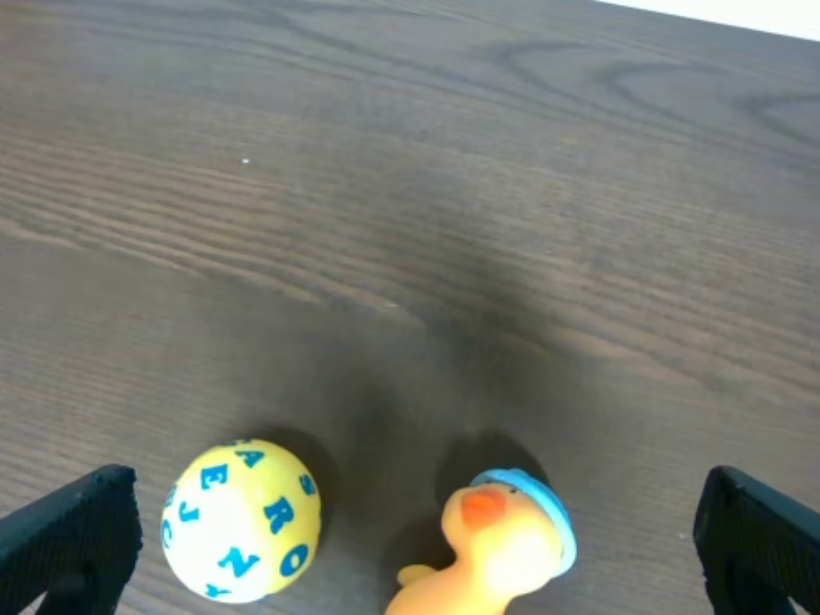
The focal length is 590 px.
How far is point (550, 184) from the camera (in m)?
0.403
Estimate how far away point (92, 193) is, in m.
0.381
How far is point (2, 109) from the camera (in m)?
0.416
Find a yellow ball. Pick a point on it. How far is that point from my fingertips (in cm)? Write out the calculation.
Where the fingertips would meet: at (403, 499), depth ≈ 9.5 cm
Yellow ball: at (244, 504), depth ≈ 22.9 cm
Forward = object depth − fingertip depth = 22.9 − 9.5 = 13.4 cm
Right of the fingertips ≈ -6.4 cm
Down from the fingertips ≈ 4.9 cm
Distance = √(forward² + right² + down²) = √(13.4² + (-6.4)² + 4.9²) = 15.6 cm
